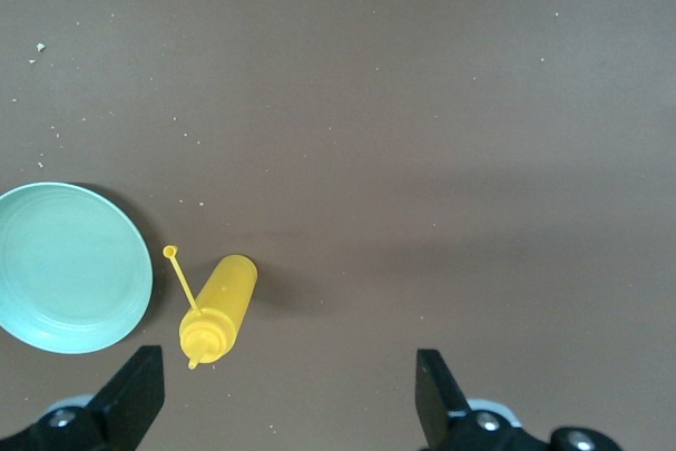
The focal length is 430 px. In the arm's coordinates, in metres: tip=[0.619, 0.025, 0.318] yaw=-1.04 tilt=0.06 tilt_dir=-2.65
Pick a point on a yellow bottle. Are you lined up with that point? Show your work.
Yellow bottle: at (209, 327)
Going straight down, the gripper lands at: (310, 203)
Gap right in the image ≈ -0.079 m
Gap up in the image ≈ -0.074 m
Image right, in the arm's axes = (cos(yaw), sin(yaw)) = (cos(-1.04), sin(-1.04)) = (0.506, -0.862)
Image up, in the arm's axes = (-sin(yaw), cos(yaw)) = (0.862, 0.506)
Move = gap right · image right + gap up · image up = -0.079 · (0.506, -0.862) + (-0.074) · (0.862, 0.506) = (-0.104, 0.031) m
Target = tip + move = (0.619, 0.025) + (-0.104, 0.031) = (0.515, 0.056) m
Length of the move = √((-0.104)² + 0.031²) = 0.109 m
Lined up (within 0.02 m)? 0.109 ≥ 0.02, so no
